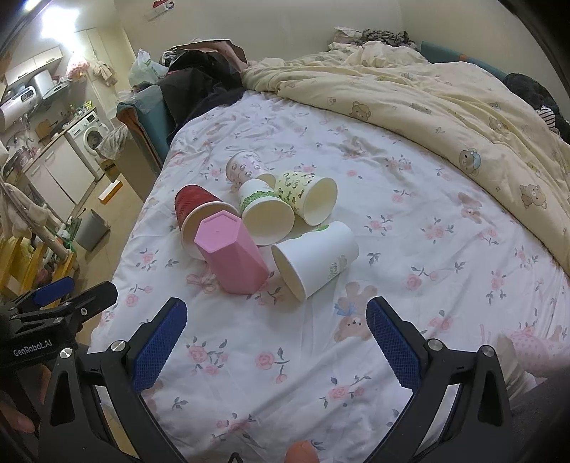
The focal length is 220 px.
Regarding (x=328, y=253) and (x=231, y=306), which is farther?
(x=231, y=306)

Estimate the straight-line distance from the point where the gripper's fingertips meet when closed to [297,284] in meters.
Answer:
0.085

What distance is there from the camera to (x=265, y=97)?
28.50 inches

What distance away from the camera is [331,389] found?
0.169 meters

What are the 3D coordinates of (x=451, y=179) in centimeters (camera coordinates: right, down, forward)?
(31.9, -10.5, 29.5)

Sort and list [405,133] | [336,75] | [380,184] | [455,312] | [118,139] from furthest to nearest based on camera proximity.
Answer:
[118,139]
[336,75]
[405,133]
[380,184]
[455,312]

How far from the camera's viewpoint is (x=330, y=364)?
0.187 m

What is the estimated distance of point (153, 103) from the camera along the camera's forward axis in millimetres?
484

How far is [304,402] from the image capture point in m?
0.164

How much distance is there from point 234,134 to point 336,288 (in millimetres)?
470

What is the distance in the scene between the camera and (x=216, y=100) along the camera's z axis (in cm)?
79.4

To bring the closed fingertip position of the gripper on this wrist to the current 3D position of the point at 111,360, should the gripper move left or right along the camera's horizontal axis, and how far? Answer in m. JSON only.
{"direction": "left", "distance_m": 0.063}

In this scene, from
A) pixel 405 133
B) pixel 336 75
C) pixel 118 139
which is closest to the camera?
pixel 405 133

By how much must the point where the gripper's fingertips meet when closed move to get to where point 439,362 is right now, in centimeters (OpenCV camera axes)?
(5.7, 0.8, -7.7)

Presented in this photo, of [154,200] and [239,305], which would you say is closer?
[239,305]

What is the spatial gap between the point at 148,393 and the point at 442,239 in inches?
17.10

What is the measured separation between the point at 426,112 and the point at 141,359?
1.935 ft

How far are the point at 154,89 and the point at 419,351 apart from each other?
791 millimetres

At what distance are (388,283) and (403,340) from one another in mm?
188

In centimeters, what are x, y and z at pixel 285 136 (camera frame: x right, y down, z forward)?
(2.3, -24.3, 49.1)

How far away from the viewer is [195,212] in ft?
0.831

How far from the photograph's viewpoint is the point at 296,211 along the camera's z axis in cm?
28.9

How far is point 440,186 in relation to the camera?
293 millimetres

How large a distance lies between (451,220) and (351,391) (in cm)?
27.6

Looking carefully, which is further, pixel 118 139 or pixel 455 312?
pixel 118 139

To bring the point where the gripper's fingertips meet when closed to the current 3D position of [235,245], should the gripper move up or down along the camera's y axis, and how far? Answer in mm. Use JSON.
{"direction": "up", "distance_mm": 28}

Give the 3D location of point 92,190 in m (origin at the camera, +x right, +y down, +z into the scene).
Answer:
(-2.144, -0.551, 1.854)
